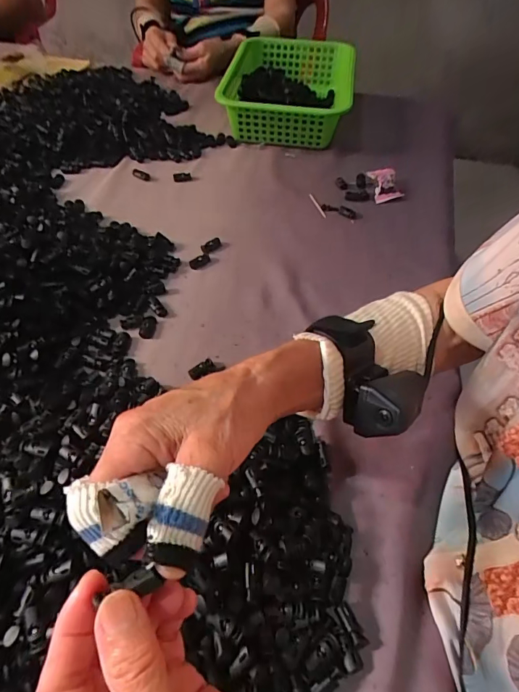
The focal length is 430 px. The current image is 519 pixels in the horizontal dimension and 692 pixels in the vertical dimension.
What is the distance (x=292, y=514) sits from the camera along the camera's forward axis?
336 millimetres

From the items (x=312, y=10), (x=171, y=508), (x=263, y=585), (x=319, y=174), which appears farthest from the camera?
(x=312, y=10)

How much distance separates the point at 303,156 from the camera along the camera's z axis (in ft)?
2.404

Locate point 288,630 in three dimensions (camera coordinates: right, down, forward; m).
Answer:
(0.021, 0.199, 0.298)

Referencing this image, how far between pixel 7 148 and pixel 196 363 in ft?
1.722

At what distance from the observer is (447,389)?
42.0 cm

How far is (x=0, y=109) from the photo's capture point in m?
0.719

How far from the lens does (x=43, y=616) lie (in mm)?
287

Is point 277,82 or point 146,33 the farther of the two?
point 146,33

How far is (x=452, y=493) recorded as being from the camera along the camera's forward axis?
0.367 metres

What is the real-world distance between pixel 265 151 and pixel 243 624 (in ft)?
2.248

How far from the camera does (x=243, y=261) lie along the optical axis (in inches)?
22.33

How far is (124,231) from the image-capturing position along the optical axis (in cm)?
58.0

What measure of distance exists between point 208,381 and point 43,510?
18.8cm

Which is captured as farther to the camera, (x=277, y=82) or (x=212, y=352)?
(x=277, y=82)

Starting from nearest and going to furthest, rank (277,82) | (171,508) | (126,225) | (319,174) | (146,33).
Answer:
(171,508) → (126,225) → (319,174) → (277,82) → (146,33)

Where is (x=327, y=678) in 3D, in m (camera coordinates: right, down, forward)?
(0.046, 0.225, 0.290)

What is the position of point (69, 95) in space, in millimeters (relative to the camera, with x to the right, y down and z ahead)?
(-313, -411, 701)

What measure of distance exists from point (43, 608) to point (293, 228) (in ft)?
1.682

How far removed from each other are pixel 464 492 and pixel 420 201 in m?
0.467

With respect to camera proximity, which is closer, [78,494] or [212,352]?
[78,494]

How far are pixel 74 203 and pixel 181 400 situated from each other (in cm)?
51.6

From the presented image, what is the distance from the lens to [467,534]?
0.331 metres
